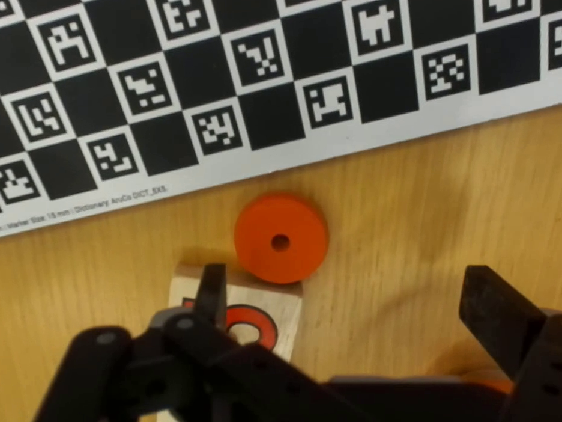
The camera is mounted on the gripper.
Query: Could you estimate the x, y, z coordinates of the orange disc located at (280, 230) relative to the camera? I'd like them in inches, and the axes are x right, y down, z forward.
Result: (0.3, 0.2, 6.5)
